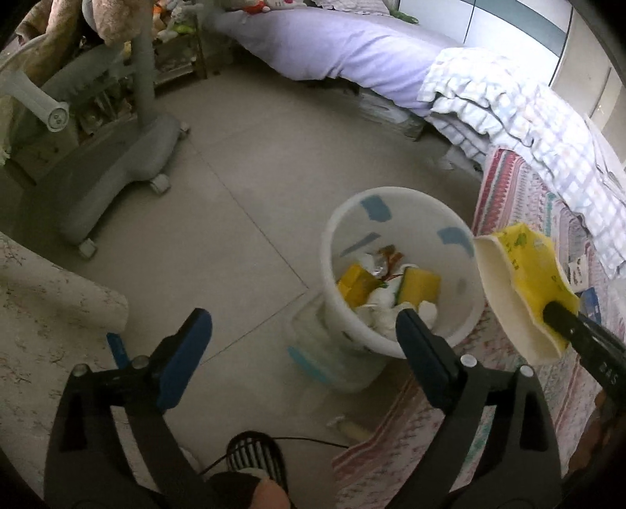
Tell me the distance from the camera to point (444, 274).
a) 0.13m b) 0.28m c) 0.09m d) 0.19m
b
Can you see whether point (231, 63) or point (383, 175) is farther from the camera?
a) point (231, 63) b) point (383, 175)
a
Tell me how far into the scene point (165, 311) sits, measured from the camera.
a) 2.73m b) 0.47m c) 0.84m d) 1.52m
b
Kindly provide the distance between point (383, 175) and point (182, 186).
a) 2.28m b) 0.32m c) 1.18m d) 0.61m
d
How far from the camera would you say point (308, 283) is?
a) 0.73m b) 0.52m c) 0.37m
b
how far away is point (182, 186) from the camera in this shot
a) 0.37m b) 1.13m c) 0.64m
c
For this image, determine the depth of point (126, 293).
a) 0.48m b) 0.29m c) 0.80m d) 0.17m
a
